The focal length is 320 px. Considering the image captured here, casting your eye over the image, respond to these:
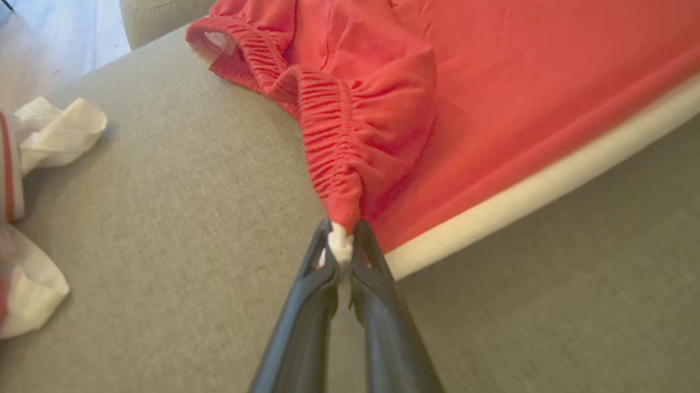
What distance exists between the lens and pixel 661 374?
0.11m

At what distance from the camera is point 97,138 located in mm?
187

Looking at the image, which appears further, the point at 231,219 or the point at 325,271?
the point at 231,219

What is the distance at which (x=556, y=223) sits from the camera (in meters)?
0.13

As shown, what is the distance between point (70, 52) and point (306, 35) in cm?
129.5

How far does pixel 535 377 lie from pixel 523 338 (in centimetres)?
1.2

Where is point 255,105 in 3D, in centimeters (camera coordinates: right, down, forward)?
(-5.7, -5.5, 18.4)

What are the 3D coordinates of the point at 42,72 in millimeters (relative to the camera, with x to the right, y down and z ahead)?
(-1016, -407, 942)

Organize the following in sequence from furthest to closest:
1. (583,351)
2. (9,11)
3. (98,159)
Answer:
(9,11) → (98,159) → (583,351)

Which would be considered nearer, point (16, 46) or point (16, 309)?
point (16, 309)

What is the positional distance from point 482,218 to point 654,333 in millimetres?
74

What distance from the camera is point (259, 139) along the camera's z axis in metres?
0.17

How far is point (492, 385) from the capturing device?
0.358 ft

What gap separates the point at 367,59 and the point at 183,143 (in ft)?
0.38

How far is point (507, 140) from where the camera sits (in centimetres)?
13.4

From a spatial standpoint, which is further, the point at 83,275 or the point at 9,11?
the point at 9,11

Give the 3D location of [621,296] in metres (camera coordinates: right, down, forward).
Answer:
(0.099, 0.036, 0.116)

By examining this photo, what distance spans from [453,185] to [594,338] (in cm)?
7.2

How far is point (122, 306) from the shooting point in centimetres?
13.6

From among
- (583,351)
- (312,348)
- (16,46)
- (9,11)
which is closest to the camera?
(312,348)

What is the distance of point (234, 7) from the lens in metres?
0.18

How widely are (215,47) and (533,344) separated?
0.714 feet

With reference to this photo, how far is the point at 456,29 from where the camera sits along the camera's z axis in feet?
0.56
